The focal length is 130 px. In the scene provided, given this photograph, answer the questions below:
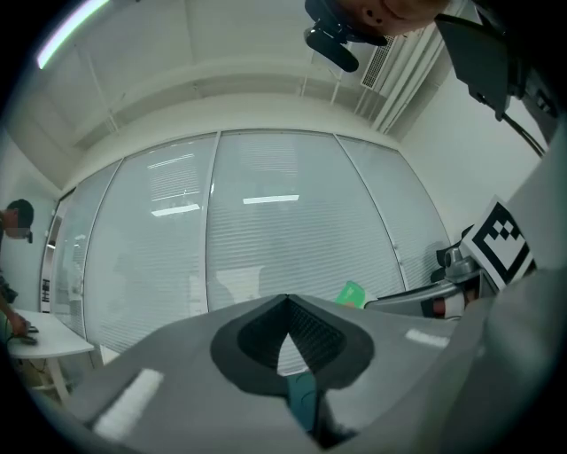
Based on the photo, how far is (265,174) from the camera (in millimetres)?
779

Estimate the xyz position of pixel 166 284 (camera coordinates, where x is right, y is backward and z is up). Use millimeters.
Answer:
(-543, -462, -261)

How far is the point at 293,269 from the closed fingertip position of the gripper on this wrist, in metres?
0.496

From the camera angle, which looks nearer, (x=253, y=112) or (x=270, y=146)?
(x=270, y=146)

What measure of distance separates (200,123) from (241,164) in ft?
2.520

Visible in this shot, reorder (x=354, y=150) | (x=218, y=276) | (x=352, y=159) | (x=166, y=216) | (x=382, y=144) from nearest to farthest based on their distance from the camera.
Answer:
(x=218, y=276) < (x=166, y=216) < (x=352, y=159) < (x=354, y=150) < (x=382, y=144)

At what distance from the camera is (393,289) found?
0.600 m

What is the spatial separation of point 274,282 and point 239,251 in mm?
208

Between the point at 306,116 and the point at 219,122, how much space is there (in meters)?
0.881

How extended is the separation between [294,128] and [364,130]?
1.001m

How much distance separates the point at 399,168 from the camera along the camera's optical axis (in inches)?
43.15

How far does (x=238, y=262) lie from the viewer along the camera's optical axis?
1.857ft

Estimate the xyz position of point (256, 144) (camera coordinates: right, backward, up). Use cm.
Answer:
(-21.4, -89.0, 62.0)

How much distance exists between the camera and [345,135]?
1.115m

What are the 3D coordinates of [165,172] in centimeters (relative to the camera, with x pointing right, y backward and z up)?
(-81.4, -68.8, 37.2)

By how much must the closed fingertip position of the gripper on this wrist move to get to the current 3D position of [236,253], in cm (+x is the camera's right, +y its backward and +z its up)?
(-23.1, -47.0, -6.5)

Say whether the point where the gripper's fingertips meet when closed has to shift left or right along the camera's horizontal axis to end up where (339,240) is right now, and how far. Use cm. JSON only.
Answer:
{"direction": "right", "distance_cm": 27.8}

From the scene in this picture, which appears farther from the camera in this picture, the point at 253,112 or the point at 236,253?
the point at 253,112

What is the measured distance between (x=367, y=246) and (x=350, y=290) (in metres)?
0.639

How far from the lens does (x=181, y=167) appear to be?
2.361 ft

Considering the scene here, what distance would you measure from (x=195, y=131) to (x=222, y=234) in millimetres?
1024

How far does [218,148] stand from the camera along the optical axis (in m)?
0.829

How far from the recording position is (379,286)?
23.56 inches

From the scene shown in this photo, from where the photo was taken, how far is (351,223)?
0.723 metres

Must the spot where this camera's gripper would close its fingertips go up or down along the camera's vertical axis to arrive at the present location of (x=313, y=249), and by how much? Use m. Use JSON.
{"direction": "down", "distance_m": 0.056}

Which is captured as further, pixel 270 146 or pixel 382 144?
pixel 382 144

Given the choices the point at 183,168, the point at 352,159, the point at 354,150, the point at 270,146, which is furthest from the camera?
the point at 354,150
